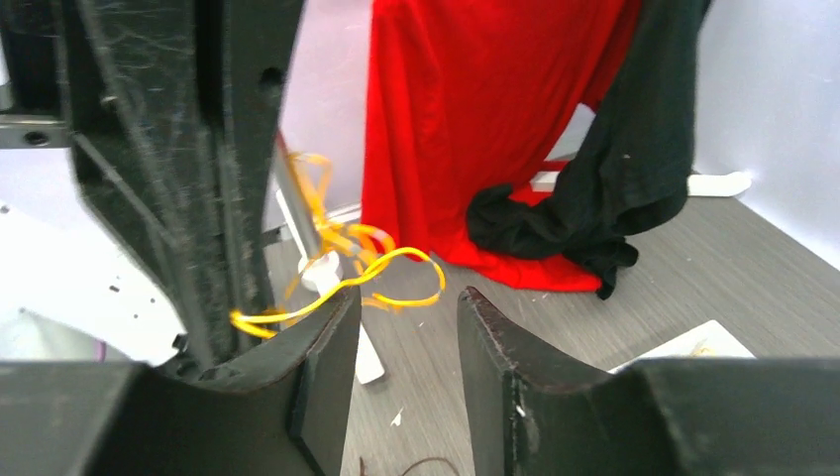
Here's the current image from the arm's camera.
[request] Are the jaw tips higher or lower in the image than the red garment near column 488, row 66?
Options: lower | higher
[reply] lower
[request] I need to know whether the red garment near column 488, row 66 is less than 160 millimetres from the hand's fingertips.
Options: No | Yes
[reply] No
